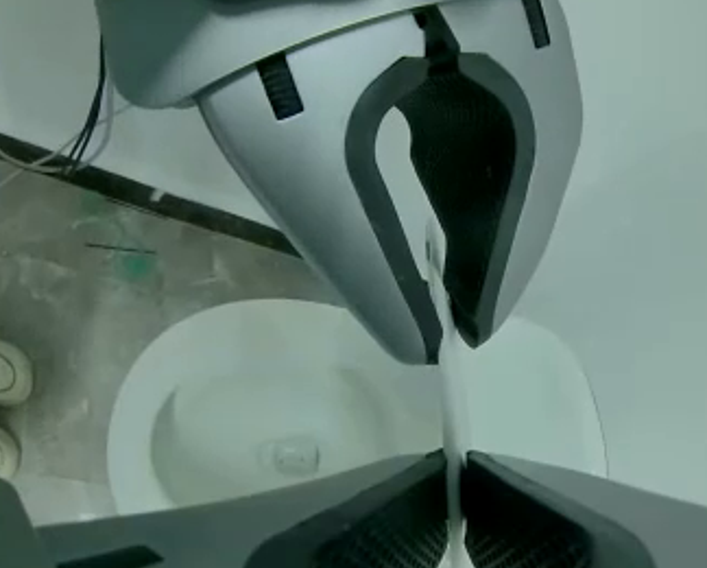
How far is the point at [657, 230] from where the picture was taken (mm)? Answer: Close to 511 millimeters.
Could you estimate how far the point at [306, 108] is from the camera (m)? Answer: It's 0.079 meters away.
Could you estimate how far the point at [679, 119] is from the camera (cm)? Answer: The point at [679, 119] sits about 44.0 centimeters away.
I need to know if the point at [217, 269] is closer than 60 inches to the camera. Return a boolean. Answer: true
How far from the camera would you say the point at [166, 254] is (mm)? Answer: Roughly 769 millimeters from the viewpoint.
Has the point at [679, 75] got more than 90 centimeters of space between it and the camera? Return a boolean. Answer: false
